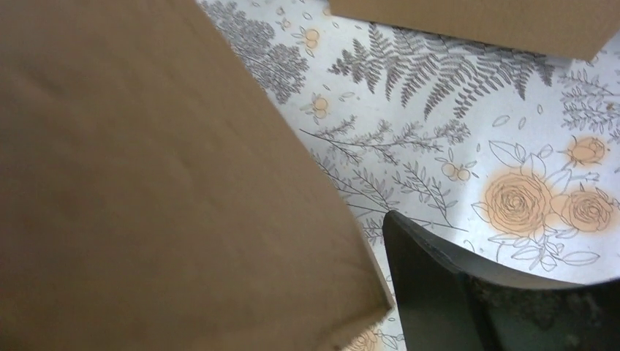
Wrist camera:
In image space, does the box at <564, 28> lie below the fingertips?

No.

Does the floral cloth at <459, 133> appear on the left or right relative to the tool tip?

Hmm, right.

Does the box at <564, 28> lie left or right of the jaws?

Right.

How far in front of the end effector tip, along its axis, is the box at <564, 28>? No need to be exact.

10 cm or so.

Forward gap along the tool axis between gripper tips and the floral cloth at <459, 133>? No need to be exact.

I'd say 9 cm.

